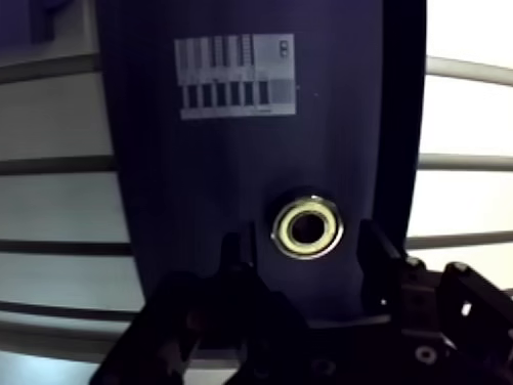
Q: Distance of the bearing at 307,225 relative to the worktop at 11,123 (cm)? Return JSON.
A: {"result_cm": 15.8}
